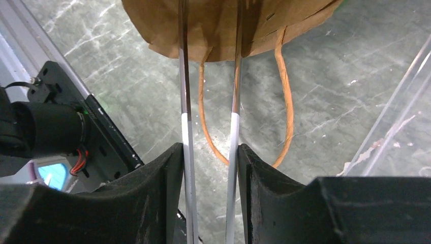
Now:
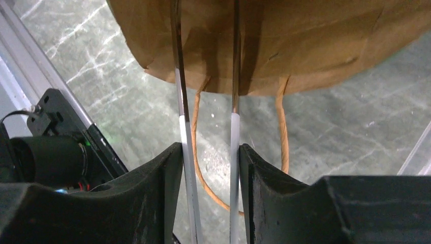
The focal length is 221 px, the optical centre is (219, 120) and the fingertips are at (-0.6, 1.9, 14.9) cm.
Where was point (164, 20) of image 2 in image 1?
out of view
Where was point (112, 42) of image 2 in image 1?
[108, 14]
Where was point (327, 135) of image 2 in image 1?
[312, 94]
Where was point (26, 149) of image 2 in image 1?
[27, 112]
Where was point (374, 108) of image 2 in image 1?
[355, 67]
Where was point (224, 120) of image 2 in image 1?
[214, 85]
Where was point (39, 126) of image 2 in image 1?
[39, 97]
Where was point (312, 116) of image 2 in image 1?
[298, 77]
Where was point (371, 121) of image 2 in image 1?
[353, 80]
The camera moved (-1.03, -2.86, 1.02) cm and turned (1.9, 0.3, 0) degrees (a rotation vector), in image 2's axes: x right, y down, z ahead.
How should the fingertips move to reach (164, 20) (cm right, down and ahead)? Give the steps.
In image 1: out of view, so can't triangulate
Estimated depth ≈ 18.0 cm
Right of the camera ≈ -4.5 cm
Down from the camera ≈ -8.3 cm
Offset = (right, down, depth) - fingertips = (-4.5, -8.3, 18.0) - (-0.6, 1.9, 14.9) = (-3.9, -10.2, 3.1) cm
Between the fingers? no
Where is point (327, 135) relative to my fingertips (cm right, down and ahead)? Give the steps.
In image 1: (312, 94)
Lens distortion: small
Without the rotation = (312, 94) rotated by (-1.9, -0.3, 0) degrees = (310, 101)
Shift in y = 101 - 135 = -34 px
Pixels from centre = 101 - 120 = -19 px
Depth = (focal length · move down - pixels from centre · move ahead) / shift = (221 · (-2.86) - (-19) · 1.02) / (-34) = (-632.06 - (-19.38)) / (-34) = -612.68 / (-34) = 18.0 cm
Right of the camera = (x - centre x) · depth / focal length = (327 - 219) · 18.0 / 221 = 8.8 cm
Down from the camera = (y - centre y) · depth / focal length = (135 - 120) · 18.0 / 221 = 1.2 cm
Offset = (right, down, depth) - fingertips = (8.8, 1.2, 18.0) - (-0.6, 1.9, 14.9) = (9.4, -0.7, 3.1) cm
Between the fingers? no
